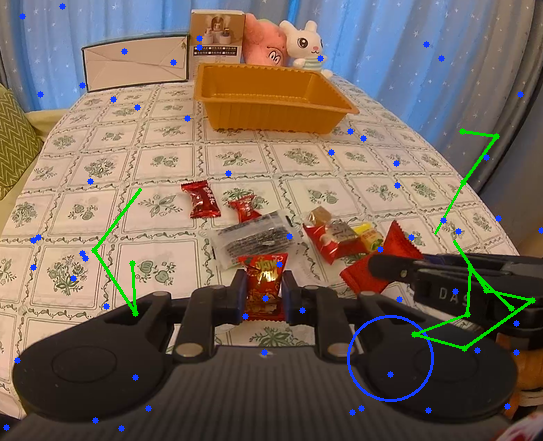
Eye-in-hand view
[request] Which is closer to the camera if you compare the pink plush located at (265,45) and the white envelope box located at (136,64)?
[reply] The white envelope box.
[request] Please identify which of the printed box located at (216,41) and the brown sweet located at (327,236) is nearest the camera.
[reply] The brown sweet.
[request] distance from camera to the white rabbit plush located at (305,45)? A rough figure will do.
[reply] 553 mm.
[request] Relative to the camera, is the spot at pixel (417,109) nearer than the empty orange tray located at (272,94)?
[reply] No.
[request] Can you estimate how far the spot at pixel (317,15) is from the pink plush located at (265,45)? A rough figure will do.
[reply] 290 mm.
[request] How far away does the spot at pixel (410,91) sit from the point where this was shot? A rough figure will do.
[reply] 841 mm.
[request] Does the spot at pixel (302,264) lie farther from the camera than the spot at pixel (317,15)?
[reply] No.
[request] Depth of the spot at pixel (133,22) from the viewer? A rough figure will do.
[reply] 634 mm.
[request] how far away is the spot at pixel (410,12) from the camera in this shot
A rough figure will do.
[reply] 628 mm.
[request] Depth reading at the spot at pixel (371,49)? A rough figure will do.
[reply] 778 mm.
